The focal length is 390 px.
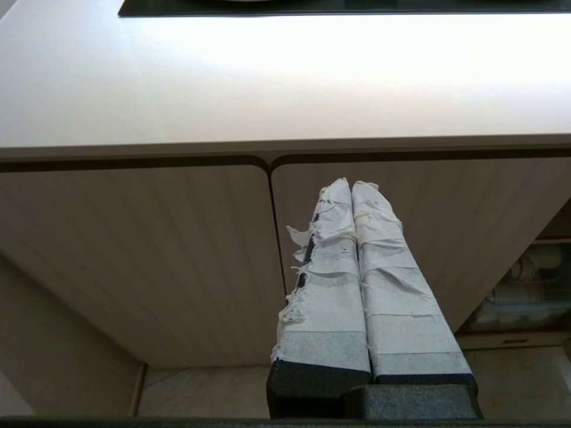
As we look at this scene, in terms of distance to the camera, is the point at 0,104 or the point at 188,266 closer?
the point at 0,104

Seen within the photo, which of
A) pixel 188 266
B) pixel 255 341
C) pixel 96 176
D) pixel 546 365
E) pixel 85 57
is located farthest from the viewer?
pixel 546 365

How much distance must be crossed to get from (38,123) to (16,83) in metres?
0.09

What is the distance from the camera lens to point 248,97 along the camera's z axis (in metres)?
0.46

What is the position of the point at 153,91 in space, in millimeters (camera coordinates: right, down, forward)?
(-156, -146, 476)

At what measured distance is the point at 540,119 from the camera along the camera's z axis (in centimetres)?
41.7

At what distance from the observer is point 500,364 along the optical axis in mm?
1103

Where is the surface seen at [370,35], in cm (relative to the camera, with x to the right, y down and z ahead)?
(11.9, -25.0, 53.3)

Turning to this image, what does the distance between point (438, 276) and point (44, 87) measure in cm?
65.8

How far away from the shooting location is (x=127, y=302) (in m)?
0.75

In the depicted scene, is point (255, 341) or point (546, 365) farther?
point (546, 365)

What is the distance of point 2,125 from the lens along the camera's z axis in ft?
1.49

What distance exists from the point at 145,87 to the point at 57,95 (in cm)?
10.2

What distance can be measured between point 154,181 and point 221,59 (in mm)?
183

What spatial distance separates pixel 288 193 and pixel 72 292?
475 mm

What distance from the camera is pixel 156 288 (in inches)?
27.54

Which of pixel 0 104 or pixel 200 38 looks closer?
pixel 0 104

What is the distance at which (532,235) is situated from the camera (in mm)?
563

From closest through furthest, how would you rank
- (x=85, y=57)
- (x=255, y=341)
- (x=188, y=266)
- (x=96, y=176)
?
1. (x=96, y=176)
2. (x=85, y=57)
3. (x=188, y=266)
4. (x=255, y=341)

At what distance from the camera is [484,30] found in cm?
53.2

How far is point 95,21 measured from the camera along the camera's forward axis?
1.895 ft

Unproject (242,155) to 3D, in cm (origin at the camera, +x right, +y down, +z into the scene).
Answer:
(-4.8, -6.7, 44.6)

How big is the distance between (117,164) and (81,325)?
22.26 inches
